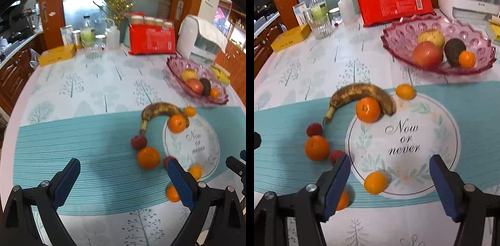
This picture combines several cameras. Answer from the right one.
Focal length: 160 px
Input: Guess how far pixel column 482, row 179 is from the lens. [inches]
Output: around 7.8 in
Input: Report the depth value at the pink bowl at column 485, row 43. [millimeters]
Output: around 277 mm
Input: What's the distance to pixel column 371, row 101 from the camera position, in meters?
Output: around 0.264 m
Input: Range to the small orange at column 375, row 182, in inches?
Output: around 8.2 in
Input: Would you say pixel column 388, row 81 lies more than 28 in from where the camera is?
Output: no
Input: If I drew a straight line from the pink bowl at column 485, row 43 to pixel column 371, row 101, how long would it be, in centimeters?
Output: around 32.1 cm
